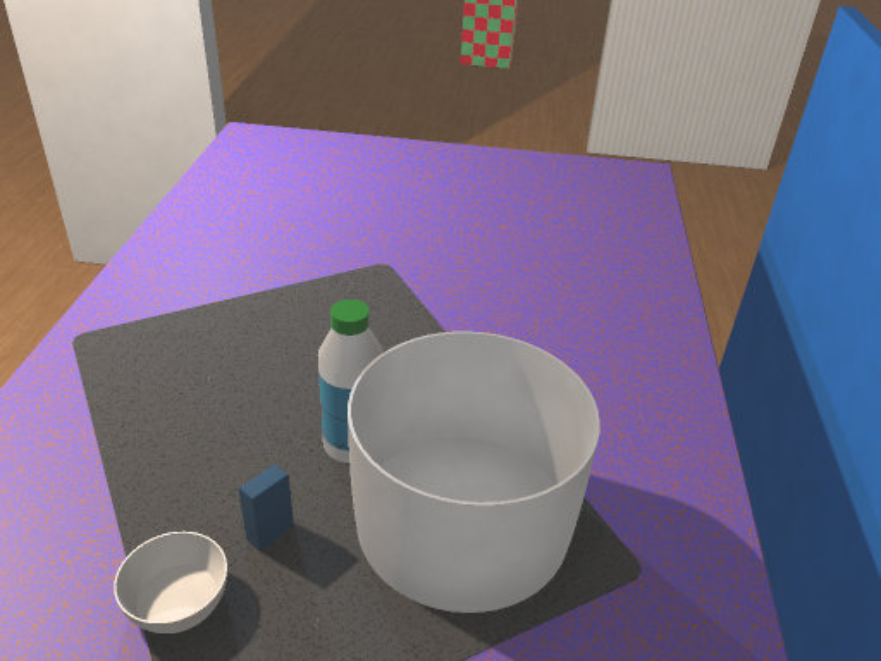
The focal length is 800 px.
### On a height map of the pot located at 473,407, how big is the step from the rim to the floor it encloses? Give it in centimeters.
11.3

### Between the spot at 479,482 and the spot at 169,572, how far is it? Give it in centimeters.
24.8

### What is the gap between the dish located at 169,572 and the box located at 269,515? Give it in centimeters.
2.8

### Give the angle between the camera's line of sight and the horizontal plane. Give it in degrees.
37

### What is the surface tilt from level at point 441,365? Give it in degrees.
89

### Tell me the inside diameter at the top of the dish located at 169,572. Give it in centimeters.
7.2

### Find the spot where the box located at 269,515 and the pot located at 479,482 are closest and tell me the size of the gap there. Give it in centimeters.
4.5

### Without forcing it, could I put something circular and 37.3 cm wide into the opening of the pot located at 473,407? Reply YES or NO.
NO

